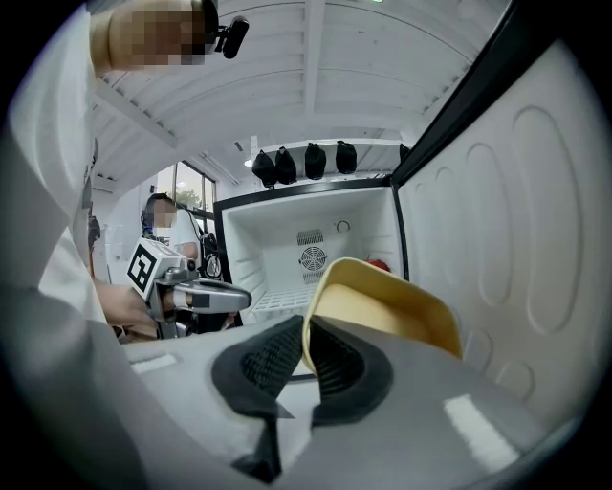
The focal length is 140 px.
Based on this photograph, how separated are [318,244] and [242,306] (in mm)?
353

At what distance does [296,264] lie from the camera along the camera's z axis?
0.496 metres

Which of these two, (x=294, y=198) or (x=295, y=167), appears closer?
(x=294, y=198)

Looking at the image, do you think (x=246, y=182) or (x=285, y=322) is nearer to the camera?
(x=285, y=322)

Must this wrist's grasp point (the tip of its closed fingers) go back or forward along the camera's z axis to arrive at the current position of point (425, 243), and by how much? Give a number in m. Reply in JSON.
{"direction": "forward", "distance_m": 0.085}

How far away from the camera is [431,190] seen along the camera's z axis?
154 millimetres

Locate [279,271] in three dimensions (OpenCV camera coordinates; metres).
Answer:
(-0.097, 0.096, 0.494)

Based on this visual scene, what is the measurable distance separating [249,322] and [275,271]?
0.217 m

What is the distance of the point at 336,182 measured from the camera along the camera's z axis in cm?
28.8

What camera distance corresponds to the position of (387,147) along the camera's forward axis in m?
1.049

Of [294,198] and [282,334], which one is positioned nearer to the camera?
[282,334]

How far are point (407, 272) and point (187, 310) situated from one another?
0.395m

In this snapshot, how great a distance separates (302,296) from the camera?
1.258 feet

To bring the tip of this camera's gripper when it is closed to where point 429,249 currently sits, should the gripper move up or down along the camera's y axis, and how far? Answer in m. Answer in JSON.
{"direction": "up", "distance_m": 0.045}

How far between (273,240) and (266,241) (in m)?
0.027

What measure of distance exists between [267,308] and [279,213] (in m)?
0.241

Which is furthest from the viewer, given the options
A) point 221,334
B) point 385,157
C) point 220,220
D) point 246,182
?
point 246,182

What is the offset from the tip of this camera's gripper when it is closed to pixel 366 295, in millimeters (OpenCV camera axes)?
(76, 7, 50)

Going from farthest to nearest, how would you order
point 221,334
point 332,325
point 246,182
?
point 246,182, point 332,325, point 221,334

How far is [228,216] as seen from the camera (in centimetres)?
28.6

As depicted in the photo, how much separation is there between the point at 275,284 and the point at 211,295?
0.341 metres

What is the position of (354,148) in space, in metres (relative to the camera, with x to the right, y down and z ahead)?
(0.326, -0.660, 0.874)

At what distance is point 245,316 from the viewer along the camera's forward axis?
28.9cm

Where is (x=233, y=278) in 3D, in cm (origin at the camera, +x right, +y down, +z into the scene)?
(-15.6, 7.5, 28.3)

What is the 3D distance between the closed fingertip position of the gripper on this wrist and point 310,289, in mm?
343

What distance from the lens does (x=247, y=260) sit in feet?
1.175

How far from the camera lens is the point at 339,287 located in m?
0.154
